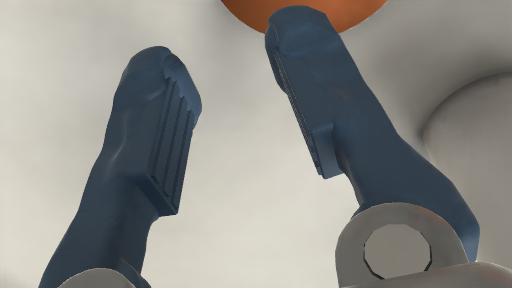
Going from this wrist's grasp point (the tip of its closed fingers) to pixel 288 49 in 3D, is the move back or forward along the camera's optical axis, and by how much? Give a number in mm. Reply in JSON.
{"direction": "back", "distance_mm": 19}

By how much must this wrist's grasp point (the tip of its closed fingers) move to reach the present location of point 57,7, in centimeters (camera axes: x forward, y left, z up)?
(6.1, 7.2, 3.3)

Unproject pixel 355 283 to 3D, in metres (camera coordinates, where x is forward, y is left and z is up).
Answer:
(0.064, -0.014, -0.019)

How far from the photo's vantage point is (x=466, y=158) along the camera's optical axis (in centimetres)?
21.1

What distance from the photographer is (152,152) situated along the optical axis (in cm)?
9.5

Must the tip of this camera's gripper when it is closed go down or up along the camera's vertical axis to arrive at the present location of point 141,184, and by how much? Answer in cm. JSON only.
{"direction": "down", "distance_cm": 2.9}

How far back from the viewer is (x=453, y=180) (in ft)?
0.716

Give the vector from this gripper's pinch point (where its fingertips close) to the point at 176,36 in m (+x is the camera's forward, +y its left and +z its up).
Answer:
(0.075, 0.027, 0.025)

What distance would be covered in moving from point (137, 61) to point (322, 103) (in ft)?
0.158

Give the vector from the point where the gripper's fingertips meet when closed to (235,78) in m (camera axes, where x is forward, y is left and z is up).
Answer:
(0.093, 0.003, 0.010)

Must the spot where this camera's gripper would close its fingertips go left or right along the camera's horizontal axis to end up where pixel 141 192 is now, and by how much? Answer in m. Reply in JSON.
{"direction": "left", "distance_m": 0.017}

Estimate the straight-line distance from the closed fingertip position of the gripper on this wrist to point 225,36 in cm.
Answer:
8.1

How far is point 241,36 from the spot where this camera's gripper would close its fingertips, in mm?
81

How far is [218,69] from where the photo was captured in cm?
21.0

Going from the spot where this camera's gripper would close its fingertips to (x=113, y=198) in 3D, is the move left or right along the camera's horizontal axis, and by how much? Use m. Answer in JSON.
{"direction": "left", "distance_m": 0.022}

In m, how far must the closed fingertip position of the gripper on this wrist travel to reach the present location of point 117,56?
0.098

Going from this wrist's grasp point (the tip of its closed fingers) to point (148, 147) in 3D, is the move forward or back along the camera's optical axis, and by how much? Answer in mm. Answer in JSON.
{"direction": "back", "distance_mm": 25}

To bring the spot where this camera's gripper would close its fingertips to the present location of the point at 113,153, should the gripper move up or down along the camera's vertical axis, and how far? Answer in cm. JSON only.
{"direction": "down", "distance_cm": 2.3}

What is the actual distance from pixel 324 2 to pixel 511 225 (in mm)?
115
